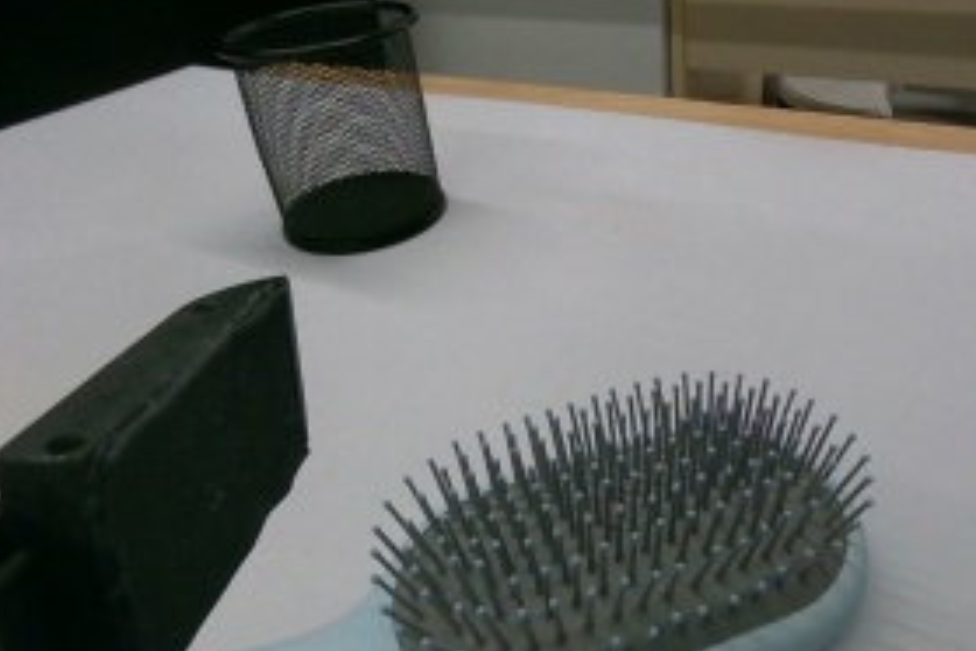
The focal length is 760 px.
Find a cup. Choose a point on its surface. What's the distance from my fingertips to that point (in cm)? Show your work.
Where the fingertips would meet: pixel (635, 302), depth ≈ 11.2 cm
Cup: pixel (323, 61), depth ≈ 31.7 cm
Ahead = object depth − fingertip depth = 31.7 − 11.2 = 20.5 cm
Right of the fingertips ≈ -11.4 cm
Down from the fingertips ≈ -8.9 cm
Distance = √(ahead² + right² + down²) = √(20.5² + (-11.4)² + (-8.9)²) = 25.1 cm
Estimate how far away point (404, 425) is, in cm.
25.1
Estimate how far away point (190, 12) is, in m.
1.200
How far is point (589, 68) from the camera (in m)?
1.656
